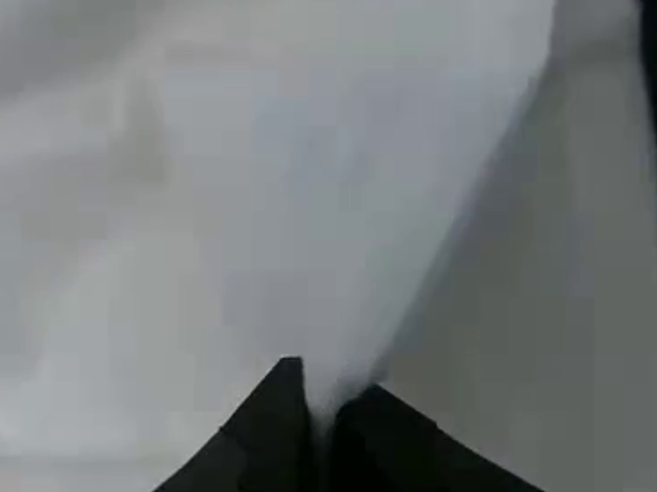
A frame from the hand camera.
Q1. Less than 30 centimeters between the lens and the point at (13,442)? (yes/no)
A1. yes

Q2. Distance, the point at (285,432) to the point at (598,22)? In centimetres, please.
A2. 9.8

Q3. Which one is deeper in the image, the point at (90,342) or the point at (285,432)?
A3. point at (90,342)

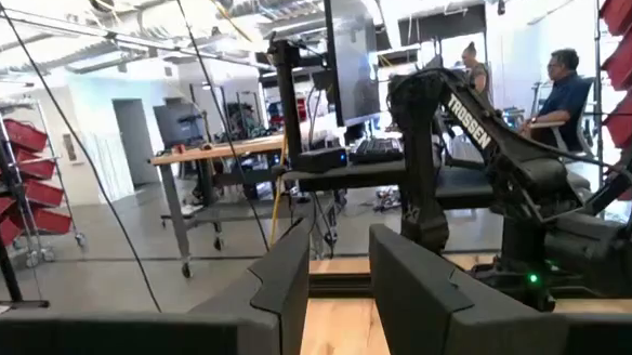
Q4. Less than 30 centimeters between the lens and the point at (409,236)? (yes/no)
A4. no

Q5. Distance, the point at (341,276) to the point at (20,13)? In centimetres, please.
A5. 463.2

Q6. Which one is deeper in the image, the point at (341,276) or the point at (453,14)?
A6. point at (453,14)

